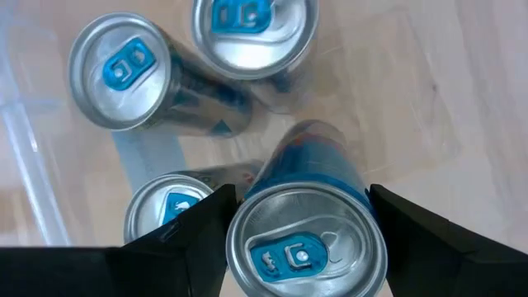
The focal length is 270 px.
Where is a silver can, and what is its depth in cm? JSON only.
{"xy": [176, 190], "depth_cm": 10.2}
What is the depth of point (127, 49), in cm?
10.6
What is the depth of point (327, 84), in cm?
22.6
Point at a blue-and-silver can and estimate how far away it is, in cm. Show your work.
Position in the image: (307, 250)
Edges: (240, 209), (372, 207)
Apparent size = √((372 − 240)² + (209 − 207)²) = 132 px
Physical size ≈ 3.8 cm
Depth = focal length × physical size ÷ apparent size = 270 × 3.8 ÷ 132 = 7.8 cm
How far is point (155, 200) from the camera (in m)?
0.104
